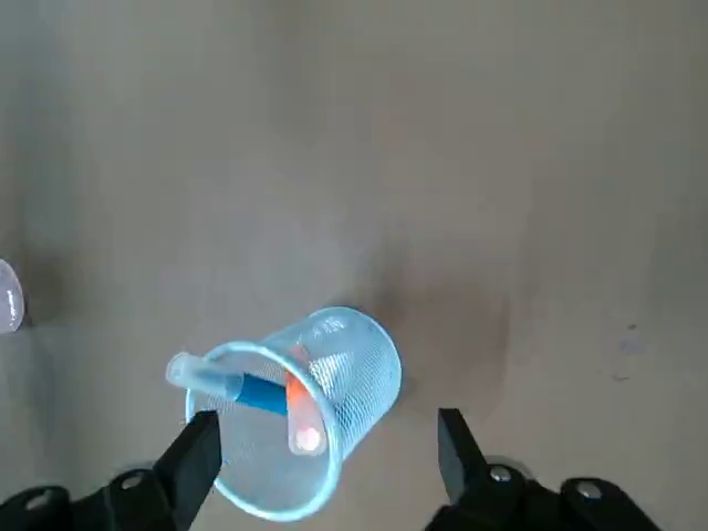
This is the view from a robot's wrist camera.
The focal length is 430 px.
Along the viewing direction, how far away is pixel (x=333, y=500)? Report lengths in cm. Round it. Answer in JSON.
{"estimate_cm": 30}
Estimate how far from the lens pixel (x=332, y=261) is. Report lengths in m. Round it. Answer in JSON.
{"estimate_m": 0.28}
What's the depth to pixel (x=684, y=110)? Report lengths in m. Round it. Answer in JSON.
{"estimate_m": 0.19}
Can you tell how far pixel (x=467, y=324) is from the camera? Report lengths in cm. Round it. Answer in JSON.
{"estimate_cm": 25}
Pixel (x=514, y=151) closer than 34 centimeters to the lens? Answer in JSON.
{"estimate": true}
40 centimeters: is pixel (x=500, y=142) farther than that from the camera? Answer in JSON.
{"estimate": false}
